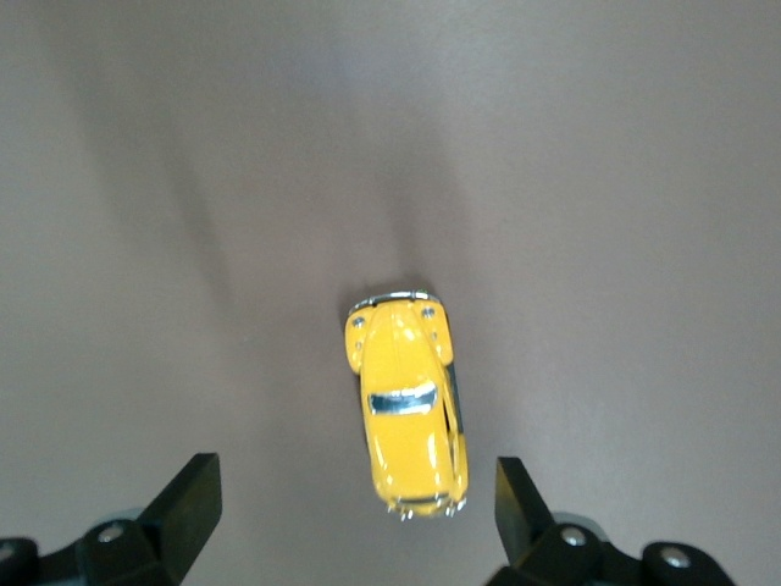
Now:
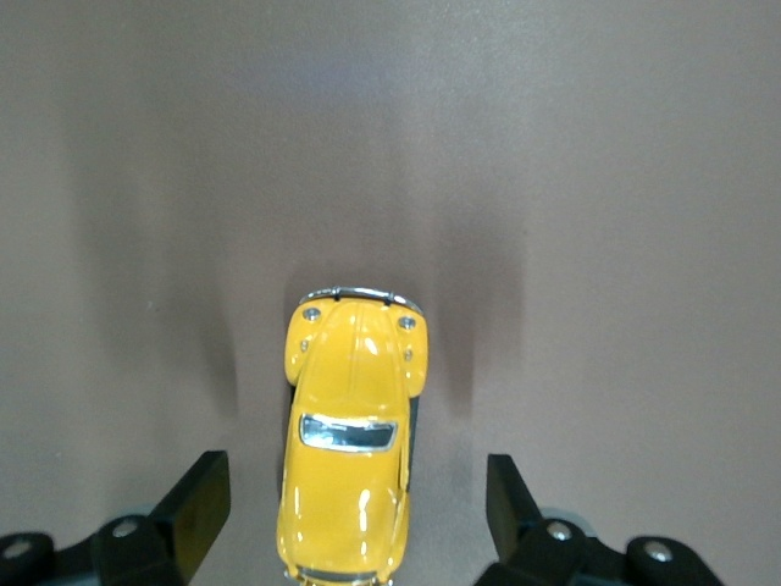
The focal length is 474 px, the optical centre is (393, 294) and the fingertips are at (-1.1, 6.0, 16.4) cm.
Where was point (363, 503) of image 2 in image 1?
[429, 447]
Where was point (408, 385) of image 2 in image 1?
[439, 357]
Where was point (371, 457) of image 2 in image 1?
[424, 414]
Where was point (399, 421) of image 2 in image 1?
[438, 385]
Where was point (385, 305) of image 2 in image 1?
[410, 303]
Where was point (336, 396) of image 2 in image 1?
[389, 376]
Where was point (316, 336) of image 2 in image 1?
[365, 337]
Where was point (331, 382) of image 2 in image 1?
[383, 367]
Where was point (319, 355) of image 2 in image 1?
[370, 350]
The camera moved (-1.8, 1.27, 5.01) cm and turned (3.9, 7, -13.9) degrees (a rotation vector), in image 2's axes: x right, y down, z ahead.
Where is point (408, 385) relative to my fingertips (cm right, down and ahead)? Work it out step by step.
In image 1: (439, 357)
Lens distortion: small
Corrected for the turn = (439, 357) rotated by (-3.9, -7, 13.9) degrees = (361, 392)
Disparity in x = 361 - 408 = -47 px
Pixels from centre = 361 - 393 = -32 px
Depth = (focal length * move right - pixels from centre * move ahead) / disparity = (474 * (-1.8) - (-32) * 5.01) / (-47) = (-853.2 - (-160.32)) / (-47) = -692.88 / (-47) = 14.7 cm
Right of the camera = (x - centre x) * depth / focal length = (408 - 393) * 14.7 / 474 = 0.5 cm
Down from the camera = (y - centre y) * depth / focal length = (385 - 294) * 14.7 / 474 = 2.8 cm
From the fingertips = (right, down, depth) - fingertips = (0.5, 2.8, 14.7) - (-1.1, 6.0, 16.4) = (1.6, -3.2, -1.7) cm
Between the fingers? no
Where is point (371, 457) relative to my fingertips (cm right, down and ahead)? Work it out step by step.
In image 1: (424, 414)
Lens distortion: small
Corrected for the turn = (424, 414) rotated by (-3.9, -7, 13.9) degrees = (332, 446)
Disparity in x = 332 - 371 = -39 px
Pixels from centre = 332 - 393 = -61 px
Depth = (focal length * move right - pixels from centre * move ahead) / disparity = (474 * (-1.8) - (-61) * 5.01) / (-39) = (-853.2 - (-305.61)) / (-39) = -547.59 / (-39) = 14.0 cm
Right of the camera = (x - centre x) * depth / focal length = (371 - 393) * 14.0 / 474 = -0.6 cm
Down from the camera = (y - centre y) * depth / focal length = (457 - 294) * 14.0 / 474 = 4.8 cm
From the fingertips = (right, down, depth) - fingertips = (-0.6, 4.8, 14.0) - (-1.1, 6.0, 16.4) = (0.5, -1.2, -2.4) cm
Between the fingers? maybe
